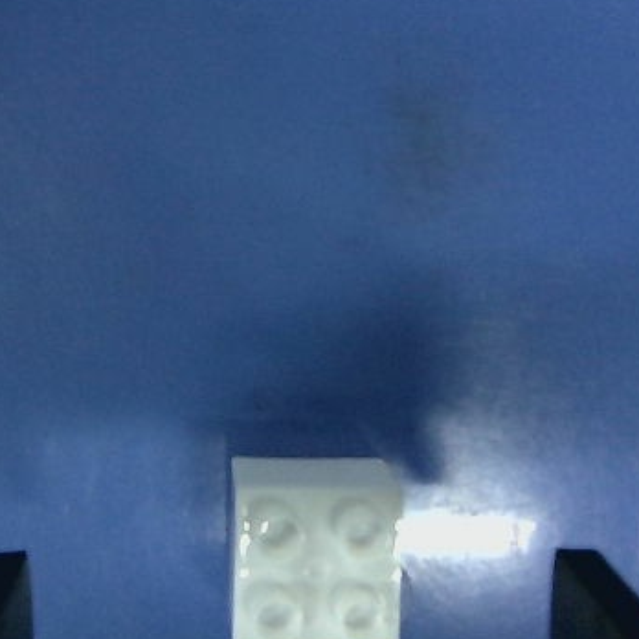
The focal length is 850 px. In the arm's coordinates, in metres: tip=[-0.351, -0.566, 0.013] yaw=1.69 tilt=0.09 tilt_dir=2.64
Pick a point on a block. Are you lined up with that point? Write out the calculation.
Block: at (316, 564)
Going straight down, the gripper lands at: (294, 560)
Offset right in the image ≈ 0.004 m
Offset up in the image ≈ 0.000 m
Image right, in the arm's axes = (cos(yaw), sin(yaw)) = (cos(1.69), sin(1.69)) = (-0.119, 0.993)
Image up, in the arm's axes = (-sin(yaw), cos(yaw)) = (-0.993, -0.119)
Move = offset right · image right + offset up · image up = 0.004 · (-0.119, 0.993) + 0.000 · (-0.993, -0.119) = (0.000, 0.004) m
Target = tip + move = (-0.351, -0.566) + (0.000, 0.004) = (-0.351, -0.562) m
Distance to move = √(0.000² + 0.004²) = 0.004 m
Lined up (within 0.02 m)? 0.004 < 0.02, so yes
